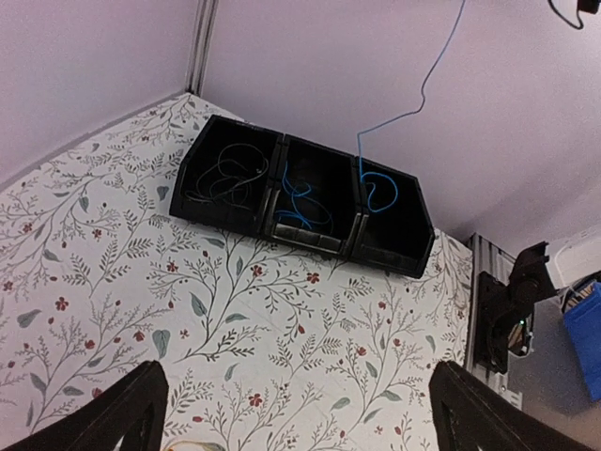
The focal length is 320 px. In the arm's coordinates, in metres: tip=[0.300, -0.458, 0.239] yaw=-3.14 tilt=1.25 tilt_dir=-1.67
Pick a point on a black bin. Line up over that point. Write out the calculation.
Black bin: pixel (222, 190)
Where the gripper would land: (223, 442)
Error right in the image ≈ -0.051 m
Error up in the image ≈ 0.338 m
Image right, in the arm's axes = (cos(yaw), sin(yaw)) = (cos(-3.14), sin(-3.14)) = (-1.000, -0.002)
Image up, in the arm's axes = (-sin(yaw), cos(yaw)) = (0.002, -1.000)
Move = error right * image right + error up * image up = -0.051 * (-1.000, -0.002) + 0.338 * (0.002, -1.000) = (0.052, -0.338) m
Target = tip + move = (0.300, -0.458) + (0.052, -0.338) = (0.352, -0.796) m
Distance to move = sqrt(0.052^2 + (-0.338)^2) = 0.342 m
Lined up to begin with (within 0.02 m)? 0.342 >= 0.02, so no
